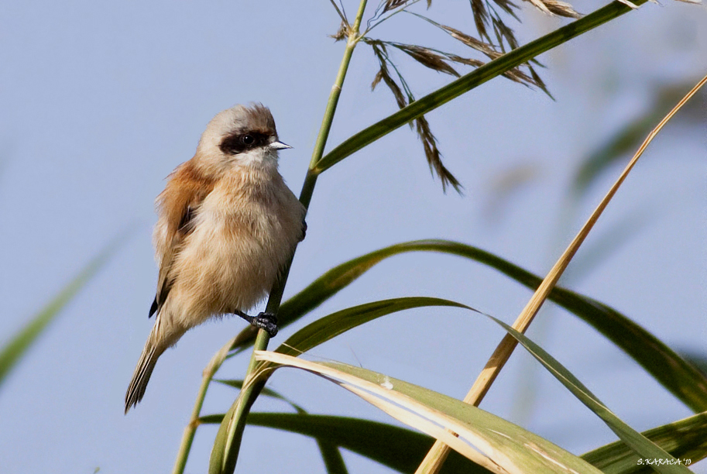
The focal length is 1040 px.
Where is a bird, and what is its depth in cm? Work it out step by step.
Position in the image: (221, 233)
Opposite edges: (125, 412), (267, 108)
Span in pixels = √((267 - 125)² + (412 - 108)²) = 336 px
Actual span ≈ 10.3 cm
Depth = focal length · actual span / span in pixels = 1040 · 10.3 / 336 = 31.9 cm
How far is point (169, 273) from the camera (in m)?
0.331
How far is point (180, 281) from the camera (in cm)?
32.8
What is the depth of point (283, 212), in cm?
30.6
